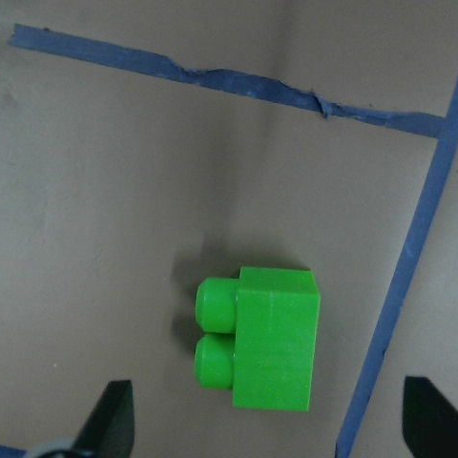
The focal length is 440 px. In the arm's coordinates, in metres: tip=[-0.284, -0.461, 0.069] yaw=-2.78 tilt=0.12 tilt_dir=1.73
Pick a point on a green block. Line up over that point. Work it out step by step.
Green block: pixel (264, 350)
Spot straight below the gripper: (261, 336)
Error right in the image: about 0.002 m
Error up in the image: about -0.007 m
Image right, in the arm's axes = (cos(yaw), sin(yaw)) = (cos(-2.78), sin(-2.78)) = (-0.935, -0.354)
Image up, in the arm's axes = (-sin(yaw), cos(yaw)) = (0.354, -0.935)
Move = error right * image right + error up * image up = 0.002 * (-0.935, -0.354) + (-0.007) * (0.354, -0.935) = (-0.004, 0.006) m
Goal = tip + move = (-0.284, -0.461) + (-0.004, 0.006) = (-0.288, -0.455) m
Distance to move = sqrt((-0.004)^2 + 0.006^2) = 0.007 m
Lined up to begin with (within 0.02 m)? 0.007 < 0.02, so yes
